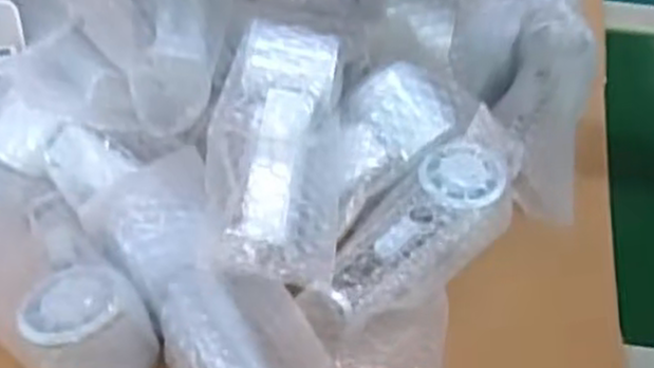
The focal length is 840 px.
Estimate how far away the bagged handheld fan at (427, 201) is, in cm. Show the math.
Edge pixels: (515, 139), (343, 313)
Actual span ≈ 16.0 cm
Span in pixels = √((515 − 343)² + (313 − 139)²) = 245 px
Distance from the camera = focal length × actual span / span in pixels = 840 × 16.0 / 245 = 54.9 cm
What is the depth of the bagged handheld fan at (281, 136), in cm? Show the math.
Edge pixels: (273, 21), (273, 279)
Actual span ≈ 15.8 cm
Span in pixels = 279 − 21 = 258 px
Distance from the camera = focal length × actual span / span in pixels = 840 × 15.8 / 258 = 51.4 cm
